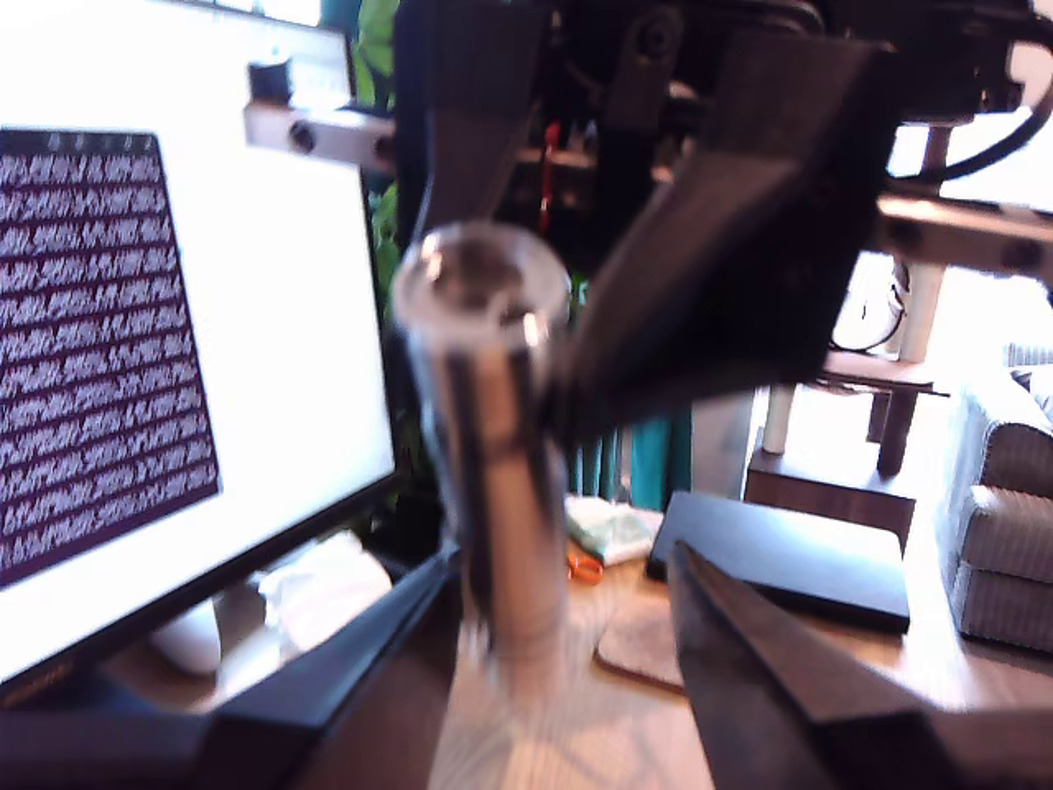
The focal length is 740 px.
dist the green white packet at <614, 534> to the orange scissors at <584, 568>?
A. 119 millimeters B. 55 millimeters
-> B.
